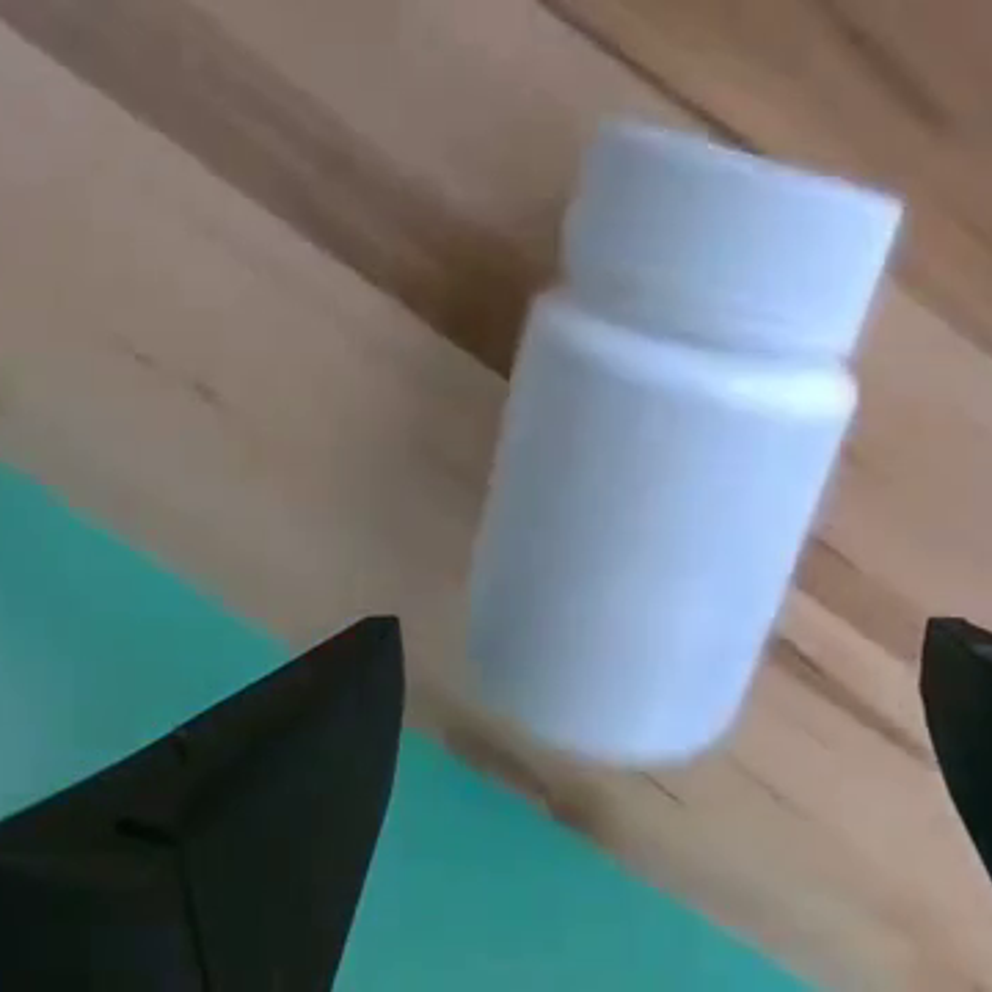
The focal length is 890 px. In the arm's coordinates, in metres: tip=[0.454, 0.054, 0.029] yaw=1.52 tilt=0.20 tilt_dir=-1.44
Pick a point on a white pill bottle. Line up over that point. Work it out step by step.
White pill bottle: at (676, 552)
Going straight down, the gripper lands at: (678, 648)
Offset right in the picture ~ 0.000 m
Offset up in the picture ~ 0.015 m
Picture right, in the arm's axes = (cos(yaw), sin(yaw)) = (cos(1.52), sin(1.52)) = (0.051, 0.999)
Picture up, in the arm's axes = (-sin(yaw), cos(yaw)) = (-0.999, 0.051)
Move = offset right * picture right + offset up * picture up = 0.000 * (0.051, 0.999) + 0.015 * (-0.999, 0.051) = (-0.015, 0.001) m
Target = tip + move = (0.454, 0.054) + (-0.015, 0.001) = (0.439, 0.055) m
Length of the move = sqrt((-0.015)**2 + 0.001**2) = 0.015 m
Lined up already (within 0.02 m)? 0.015 < 0.02, so yes
